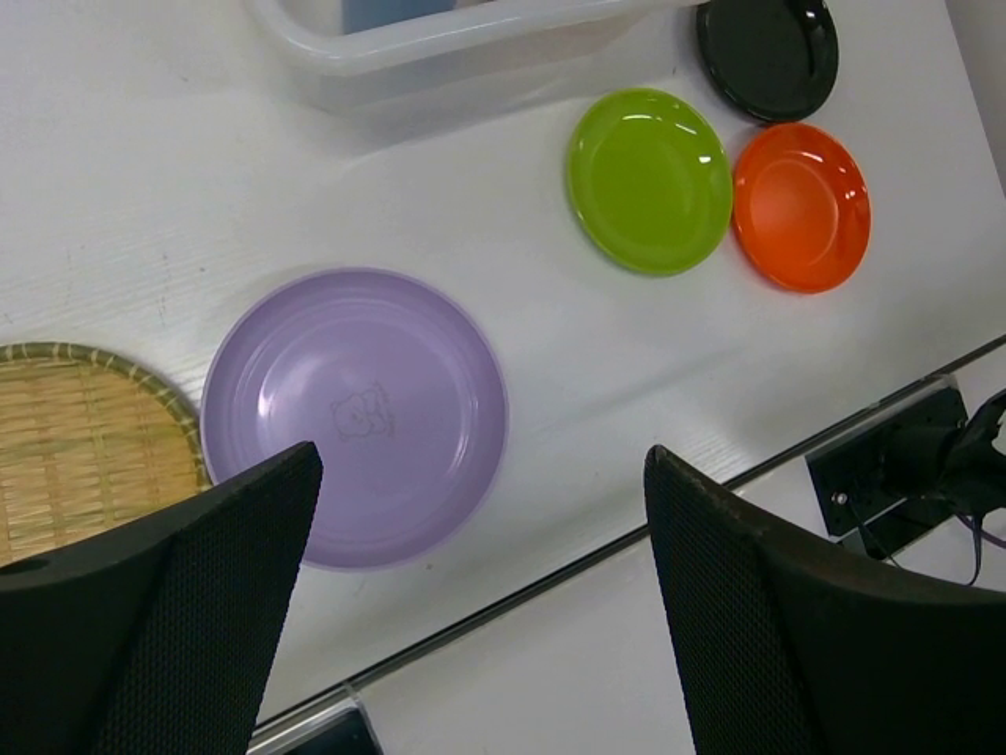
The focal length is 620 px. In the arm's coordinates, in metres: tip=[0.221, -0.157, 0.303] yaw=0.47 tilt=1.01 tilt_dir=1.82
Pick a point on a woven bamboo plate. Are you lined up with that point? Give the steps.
Woven bamboo plate: pixel (99, 439)
Where the gripper would land if lowered straight down: (358, 443)
Offset right in the picture ≈ -0.155 m
Offset up in the picture ≈ 0.002 m
Picture right, in the arm's axes = (cos(yaw), sin(yaw)) = (cos(0.47), sin(0.47)) = (0.892, 0.453)
Picture up, in the arm's axes = (-sin(yaw), cos(yaw)) = (-0.453, 0.892)
Move = offset right × picture right + offset up × picture up = -0.155 × (0.892, 0.453) + 0.002 × (-0.453, 0.892) = (-0.139, -0.068) m
New position = tip + move = (0.221, -0.157) + (-0.139, -0.068) = (0.082, -0.225) m
Distance to move = √((-0.139)² + (-0.068)²) = 0.155 m
Lined up (within 0.02 m)? 0.155 ≥ 0.02, so no
